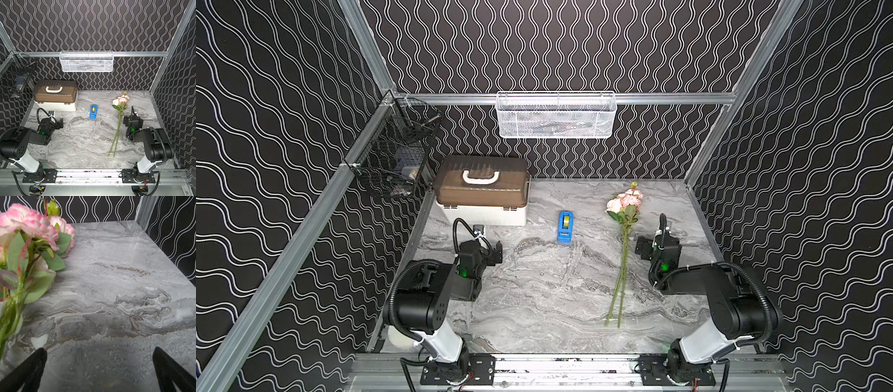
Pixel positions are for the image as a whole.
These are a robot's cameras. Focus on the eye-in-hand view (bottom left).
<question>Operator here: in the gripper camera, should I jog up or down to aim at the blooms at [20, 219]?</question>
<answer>up</answer>
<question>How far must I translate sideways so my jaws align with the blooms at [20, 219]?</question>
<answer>left by 98 mm</answer>
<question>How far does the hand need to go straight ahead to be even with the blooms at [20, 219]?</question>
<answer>94 mm</answer>
